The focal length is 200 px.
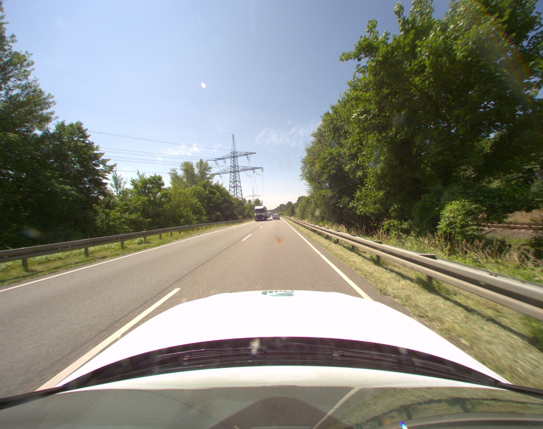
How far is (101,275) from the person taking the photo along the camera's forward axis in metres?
5.37

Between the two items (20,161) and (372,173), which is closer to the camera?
(372,173)

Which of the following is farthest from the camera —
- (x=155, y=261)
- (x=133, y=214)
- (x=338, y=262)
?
(x=133, y=214)

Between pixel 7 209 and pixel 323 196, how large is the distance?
68.8ft

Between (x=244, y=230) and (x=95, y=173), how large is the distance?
13007 mm

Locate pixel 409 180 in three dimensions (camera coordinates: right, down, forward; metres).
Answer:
(8.18, -2.00, 12.36)

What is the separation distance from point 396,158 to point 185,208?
3326 cm

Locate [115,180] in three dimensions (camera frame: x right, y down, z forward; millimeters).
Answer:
(-17880, -3612, 22793)

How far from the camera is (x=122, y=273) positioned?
555 cm

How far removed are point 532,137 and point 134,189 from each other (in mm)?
30821

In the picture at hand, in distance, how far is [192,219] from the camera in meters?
35.1

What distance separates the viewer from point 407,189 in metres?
12.6

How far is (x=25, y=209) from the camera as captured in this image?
480 inches

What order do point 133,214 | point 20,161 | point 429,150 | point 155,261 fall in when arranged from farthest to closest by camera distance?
point 133,214 > point 20,161 > point 429,150 > point 155,261

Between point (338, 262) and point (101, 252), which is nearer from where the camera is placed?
point (338, 262)

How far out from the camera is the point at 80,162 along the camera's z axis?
17.2 meters

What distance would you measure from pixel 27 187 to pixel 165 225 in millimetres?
12868

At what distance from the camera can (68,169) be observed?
15.7m

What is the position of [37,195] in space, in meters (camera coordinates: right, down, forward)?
(-16.52, -1.19, 14.10)

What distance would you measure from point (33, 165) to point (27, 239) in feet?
15.3

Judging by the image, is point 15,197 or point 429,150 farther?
point 15,197

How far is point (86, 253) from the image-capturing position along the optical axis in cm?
973

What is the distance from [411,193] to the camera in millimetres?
11483
